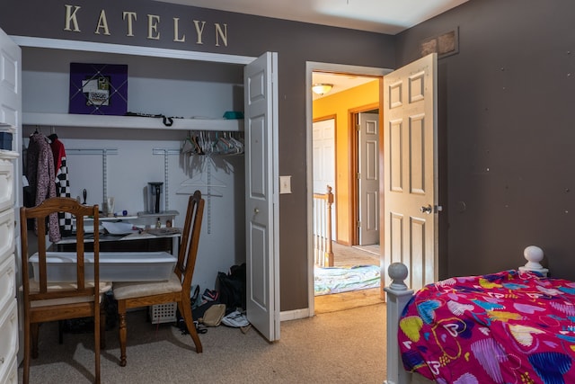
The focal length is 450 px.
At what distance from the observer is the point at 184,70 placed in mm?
3775

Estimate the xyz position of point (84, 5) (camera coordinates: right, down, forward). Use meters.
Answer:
(-1.39, -1.27, 3.04)

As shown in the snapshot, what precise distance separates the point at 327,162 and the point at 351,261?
2000mm

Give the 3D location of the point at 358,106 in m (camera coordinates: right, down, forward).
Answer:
(1.01, -1.22, 6.37)

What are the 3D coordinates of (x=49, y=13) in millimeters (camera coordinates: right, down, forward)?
(-1585, -1187, 2979)

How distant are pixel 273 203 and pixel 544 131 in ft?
5.71

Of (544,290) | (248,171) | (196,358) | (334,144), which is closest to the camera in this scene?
(544,290)

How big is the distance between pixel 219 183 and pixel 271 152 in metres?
1.04

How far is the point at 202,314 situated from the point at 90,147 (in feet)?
5.19

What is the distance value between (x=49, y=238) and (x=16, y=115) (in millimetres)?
845

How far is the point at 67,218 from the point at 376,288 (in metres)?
2.90

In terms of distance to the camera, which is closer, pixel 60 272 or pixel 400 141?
pixel 60 272

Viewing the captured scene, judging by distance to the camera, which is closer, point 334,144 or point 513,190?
point 513,190

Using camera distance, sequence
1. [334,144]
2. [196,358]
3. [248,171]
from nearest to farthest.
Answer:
[196,358] < [248,171] < [334,144]

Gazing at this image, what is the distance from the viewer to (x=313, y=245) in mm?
3711

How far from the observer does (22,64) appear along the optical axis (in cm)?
333

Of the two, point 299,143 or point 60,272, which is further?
point 299,143

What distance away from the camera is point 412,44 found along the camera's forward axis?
3785 mm

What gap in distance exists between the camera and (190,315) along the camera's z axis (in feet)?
9.59

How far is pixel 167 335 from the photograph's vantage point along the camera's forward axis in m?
3.23

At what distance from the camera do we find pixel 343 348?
3.01 meters

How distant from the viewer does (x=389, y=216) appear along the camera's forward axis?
384 cm

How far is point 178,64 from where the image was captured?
3752 millimetres
